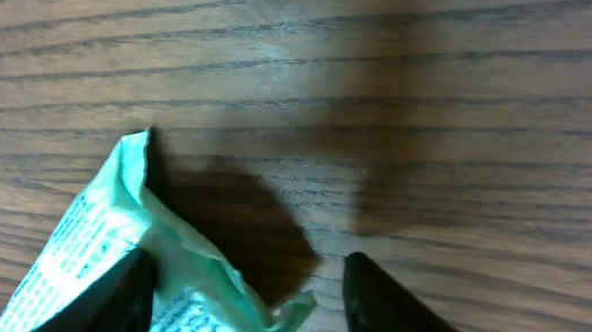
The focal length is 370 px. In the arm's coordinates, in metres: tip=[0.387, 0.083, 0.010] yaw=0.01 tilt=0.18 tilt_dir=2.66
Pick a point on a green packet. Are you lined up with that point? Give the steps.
Green packet: pixel (209, 307)
Spot straight below the gripper: (268, 229)
Offset right in the picture: about -0.011 m
Offset up in the picture: about -0.006 m
Picture right, in the arm's axes = (cos(yaw), sin(yaw)) = (cos(0.01), sin(0.01)) = (1.000, 0.010)
Picture up, in the arm's axes = (-sin(yaw), cos(yaw)) = (-0.010, 1.000)
Move = offset right * picture right + offset up * picture up = -0.011 * (1.000, 0.010) + (-0.006) * (-0.010, 1.000) = (-0.011, -0.006) m
Goal = tip + move = (0.387, 0.083) + (-0.011, -0.006) = (0.376, 0.077) m
Distance to move = sqrt((-0.011)^2 + (-0.006)^2) = 0.013 m
Lined up (within 0.02 m)? 0.013 < 0.02, so yes
